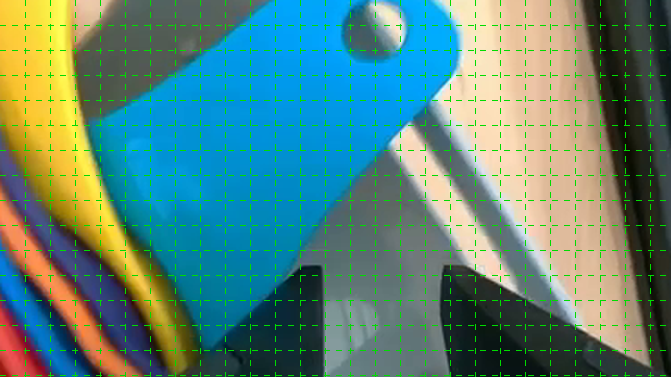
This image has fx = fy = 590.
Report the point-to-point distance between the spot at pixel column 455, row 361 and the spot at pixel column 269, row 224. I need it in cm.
3.8
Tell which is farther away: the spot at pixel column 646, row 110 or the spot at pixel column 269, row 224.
spot at pixel column 646, row 110
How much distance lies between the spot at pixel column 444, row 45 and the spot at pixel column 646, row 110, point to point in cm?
12.0
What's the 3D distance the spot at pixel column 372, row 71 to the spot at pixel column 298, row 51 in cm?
1.2
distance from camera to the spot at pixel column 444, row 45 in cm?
9.5
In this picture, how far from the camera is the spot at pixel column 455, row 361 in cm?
9.5
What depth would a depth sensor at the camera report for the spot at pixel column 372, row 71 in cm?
9.3
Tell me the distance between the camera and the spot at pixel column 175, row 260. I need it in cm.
9.1
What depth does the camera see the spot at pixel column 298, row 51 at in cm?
9.4
